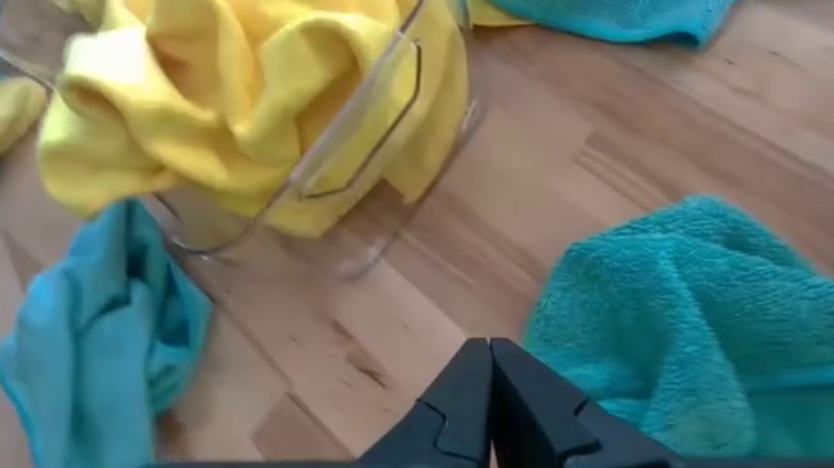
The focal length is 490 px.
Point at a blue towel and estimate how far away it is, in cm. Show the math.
Pixel: (94, 359)
Endpoints: (18, 412), (198, 288)
Apparent size = √((198 − 18)² + (412 − 288)²) = 219 px
Real size ≈ 14.0 cm
Distance = focal length × real size ÷ apparent size = 490 × 14.0 ÷ 219 = 31.3 cm
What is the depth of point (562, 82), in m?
0.27
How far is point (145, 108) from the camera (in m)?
0.22
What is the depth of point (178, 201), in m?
0.35
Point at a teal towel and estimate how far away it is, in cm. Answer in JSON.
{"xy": [743, 356], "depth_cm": 18.7}
